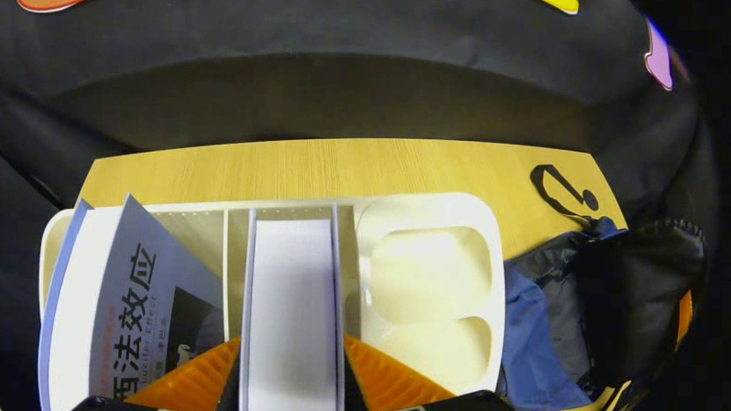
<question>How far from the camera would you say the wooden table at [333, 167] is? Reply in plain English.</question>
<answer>Approximately 45.1 cm.</answer>
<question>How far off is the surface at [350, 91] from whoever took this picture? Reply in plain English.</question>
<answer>Maybe 38.9 cm.</answer>
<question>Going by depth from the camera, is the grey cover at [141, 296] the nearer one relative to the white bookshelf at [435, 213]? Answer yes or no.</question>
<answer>Yes.</answer>
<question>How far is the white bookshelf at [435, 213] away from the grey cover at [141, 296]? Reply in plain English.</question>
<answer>They're about 18.1 cm apart.</answer>
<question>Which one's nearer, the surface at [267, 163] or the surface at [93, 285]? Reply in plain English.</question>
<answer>The closer one is the surface at [93, 285].</answer>
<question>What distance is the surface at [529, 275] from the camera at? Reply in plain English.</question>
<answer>It's 34.8 cm away.</answer>
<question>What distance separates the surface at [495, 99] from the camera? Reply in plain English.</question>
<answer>Around 43.4 cm.</answer>
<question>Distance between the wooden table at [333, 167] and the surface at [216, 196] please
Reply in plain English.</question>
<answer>Estimated: 18.6 cm.</answer>
